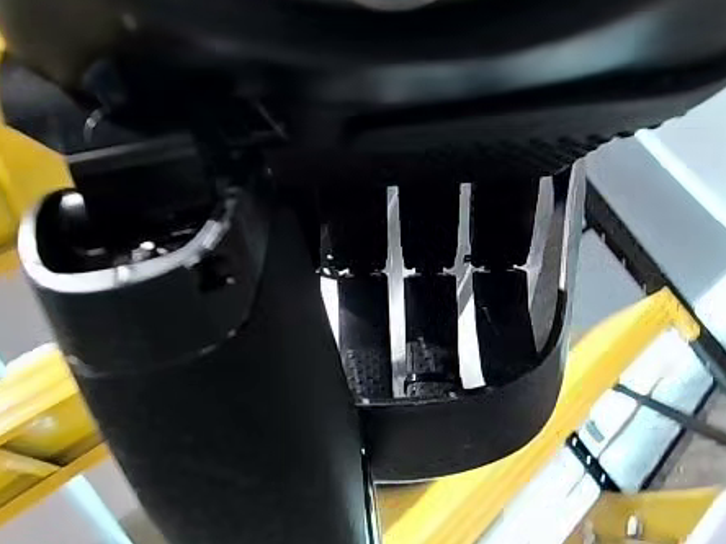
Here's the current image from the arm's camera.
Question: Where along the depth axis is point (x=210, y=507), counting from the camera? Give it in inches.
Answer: I'd estimate 2.9 in.

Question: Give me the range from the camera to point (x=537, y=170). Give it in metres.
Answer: Estimated at 0.075 m.

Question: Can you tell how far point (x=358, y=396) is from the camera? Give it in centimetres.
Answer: It's about 9.8 cm away.

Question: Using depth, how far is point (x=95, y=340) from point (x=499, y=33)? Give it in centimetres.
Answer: Approximately 5.5 cm.

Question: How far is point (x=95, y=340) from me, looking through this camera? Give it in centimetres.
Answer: Around 5.7 cm.

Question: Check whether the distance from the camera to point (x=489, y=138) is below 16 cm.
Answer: yes

